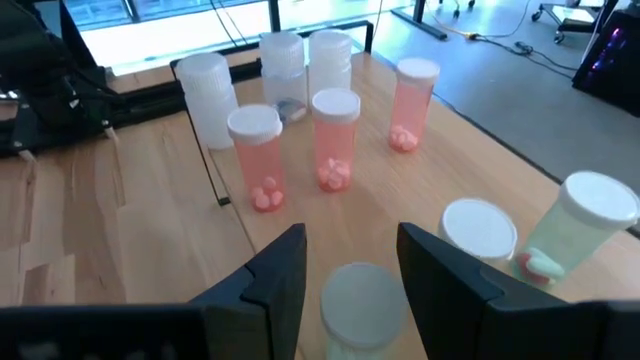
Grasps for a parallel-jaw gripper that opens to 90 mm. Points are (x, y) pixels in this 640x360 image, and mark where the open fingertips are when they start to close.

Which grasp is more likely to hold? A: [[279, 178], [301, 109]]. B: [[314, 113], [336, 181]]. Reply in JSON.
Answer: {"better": "B", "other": "slips"}

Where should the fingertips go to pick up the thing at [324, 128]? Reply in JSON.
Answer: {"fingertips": [[300, 149], [367, 139]]}

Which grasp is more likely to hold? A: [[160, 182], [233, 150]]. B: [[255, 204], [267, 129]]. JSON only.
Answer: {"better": "B", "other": "finger_hits_object"}

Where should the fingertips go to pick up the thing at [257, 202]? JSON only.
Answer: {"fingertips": [[223, 160], [297, 168]]}

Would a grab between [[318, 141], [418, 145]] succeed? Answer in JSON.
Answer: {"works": false, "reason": "misses"}

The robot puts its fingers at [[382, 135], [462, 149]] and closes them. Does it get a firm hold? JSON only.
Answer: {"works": false, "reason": "misses"}

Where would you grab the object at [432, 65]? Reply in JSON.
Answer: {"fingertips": [[375, 101], [445, 114]]}

